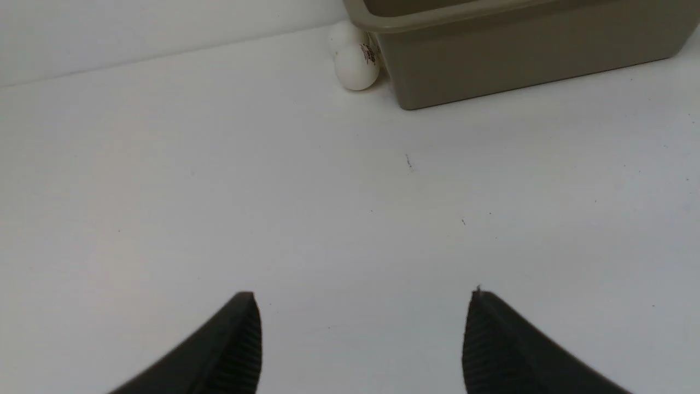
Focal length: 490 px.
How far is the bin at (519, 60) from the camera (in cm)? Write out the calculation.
Actual size ≈ 28.6 cm
Edge pixels: (333, 55), (675, 55)
Apparent size = 675 - 333 = 342 px
Distance = focal length × actual size / apparent size = 490 × 28.6 / 342 = 41.0 cm
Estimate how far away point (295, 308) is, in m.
0.30
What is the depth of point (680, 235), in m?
0.30
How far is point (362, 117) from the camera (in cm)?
42.8
